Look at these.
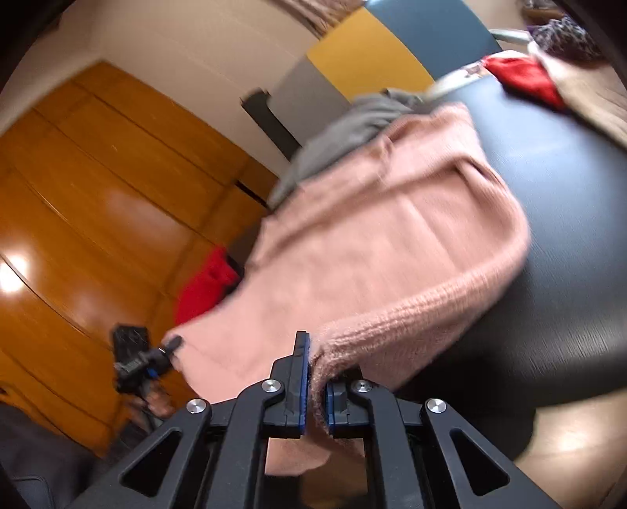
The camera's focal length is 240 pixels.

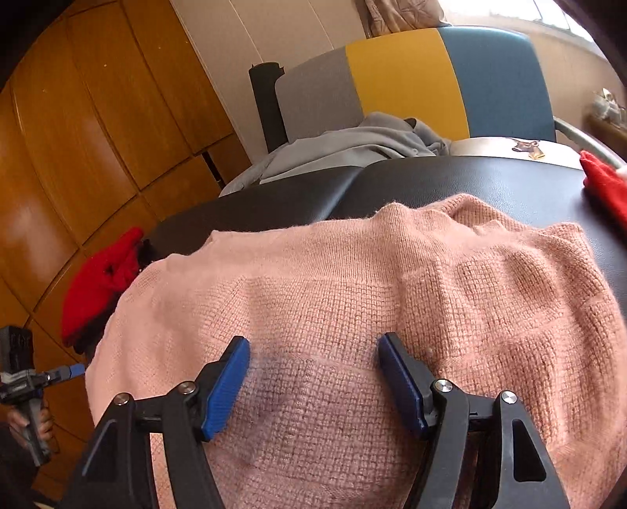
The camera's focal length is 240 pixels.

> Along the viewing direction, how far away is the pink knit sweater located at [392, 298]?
Close to 12.6 cm.
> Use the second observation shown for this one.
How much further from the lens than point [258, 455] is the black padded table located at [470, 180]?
Close to 16.3 cm.
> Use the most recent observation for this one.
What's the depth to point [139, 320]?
Somewhere near 18.7 cm.
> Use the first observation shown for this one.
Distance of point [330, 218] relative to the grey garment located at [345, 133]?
Straight line: 59.2 cm.
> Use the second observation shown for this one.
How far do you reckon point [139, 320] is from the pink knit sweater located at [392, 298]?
Best guess: 21.9 cm.
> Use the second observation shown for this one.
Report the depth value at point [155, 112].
82.9 cm, roughly.
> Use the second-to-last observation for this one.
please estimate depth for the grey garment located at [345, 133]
It's 72.6 cm away.
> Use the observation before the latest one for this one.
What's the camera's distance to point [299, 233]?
About 33.5 cm.
